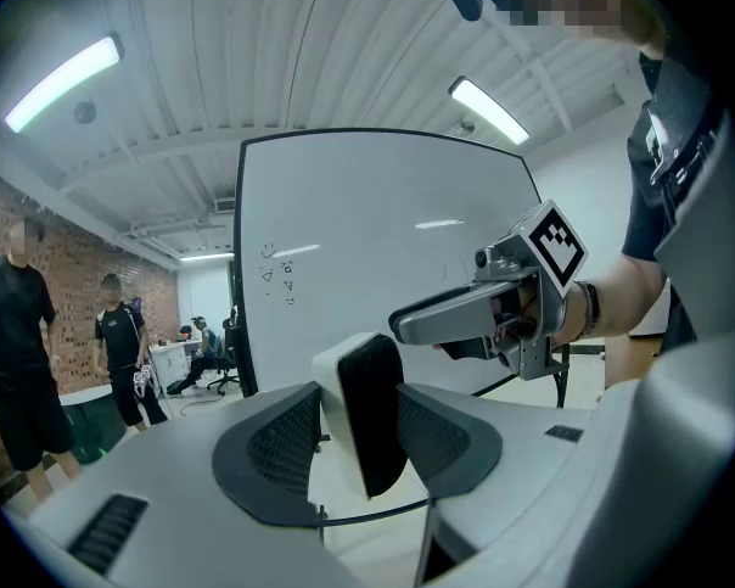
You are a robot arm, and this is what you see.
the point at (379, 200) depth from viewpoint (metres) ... 0.473
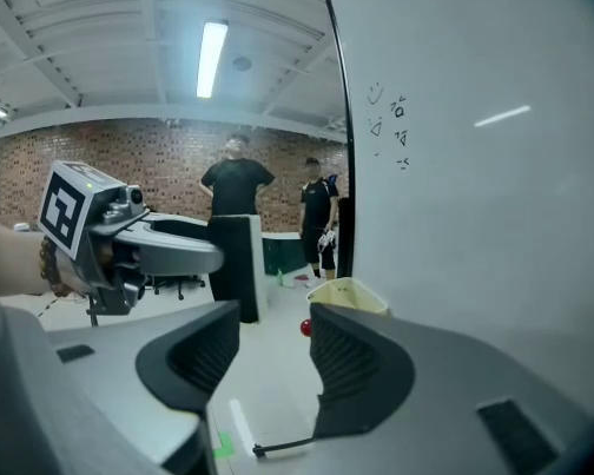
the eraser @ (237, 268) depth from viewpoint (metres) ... 0.160
